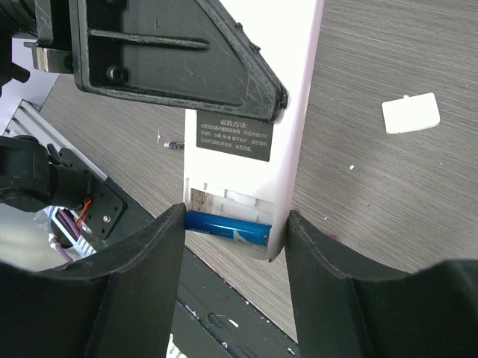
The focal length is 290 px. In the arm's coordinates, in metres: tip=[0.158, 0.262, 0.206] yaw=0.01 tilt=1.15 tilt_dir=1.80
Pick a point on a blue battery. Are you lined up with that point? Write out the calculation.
Blue battery: pixel (228, 227)
Where the gripper would land if lowered vertically: (234, 214)
Gap right in the image ≈ 0.004 m
Gap up in the image ≈ -0.008 m
Image right, in the arm's axes = (cos(yaw), sin(yaw)) = (cos(0.01), sin(0.01)) = (1.000, 0.010)
Image up, in the arm's axes = (-sin(yaw), cos(yaw)) = (-0.010, 1.000)
Move = gap right × image right + gap up × image up = 0.004 × (1.000, 0.010) + (-0.008) × (-0.010, 1.000) = (0.004, -0.008) m
Goal = tip + move = (0.158, 0.262) + (0.004, -0.008) = (0.162, 0.254) m
Distance to move = √(0.004² + (-0.008)²) = 0.009 m
Lined up (within 0.02 m)? 0.009 < 0.02, so yes
